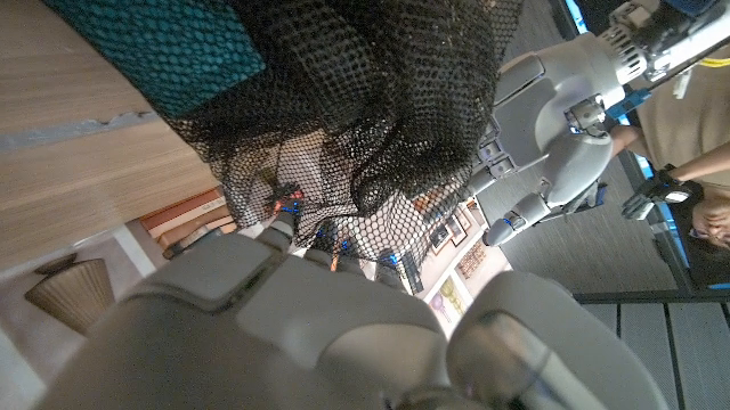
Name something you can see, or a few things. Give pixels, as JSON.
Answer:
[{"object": "netting", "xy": [376, 125]}, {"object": "person", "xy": [684, 125]}, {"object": "teal block", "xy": [160, 41]}]

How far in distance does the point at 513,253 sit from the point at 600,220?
0.554 m

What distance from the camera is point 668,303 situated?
1427 mm

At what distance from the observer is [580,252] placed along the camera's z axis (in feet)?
5.393

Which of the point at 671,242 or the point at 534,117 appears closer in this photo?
the point at 534,117

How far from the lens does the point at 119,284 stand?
371mm

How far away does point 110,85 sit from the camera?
0.182 meters

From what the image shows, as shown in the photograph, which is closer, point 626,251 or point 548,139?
point 548,139

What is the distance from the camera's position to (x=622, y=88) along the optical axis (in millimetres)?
197

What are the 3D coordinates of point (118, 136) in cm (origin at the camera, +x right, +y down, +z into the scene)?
(-22.6, -6.5, 22.8)

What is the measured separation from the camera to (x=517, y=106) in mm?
230

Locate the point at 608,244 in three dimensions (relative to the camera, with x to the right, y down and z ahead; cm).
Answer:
(144.0, 16.9, 152.9)

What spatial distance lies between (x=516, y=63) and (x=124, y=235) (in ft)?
1.817

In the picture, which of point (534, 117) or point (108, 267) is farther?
point (108, 267)

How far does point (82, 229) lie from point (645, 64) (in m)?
0.612

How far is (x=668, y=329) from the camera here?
131.8 centimetres

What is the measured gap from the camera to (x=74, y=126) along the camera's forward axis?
0.195 meters

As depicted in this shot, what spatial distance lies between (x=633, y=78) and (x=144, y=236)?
1.999ft
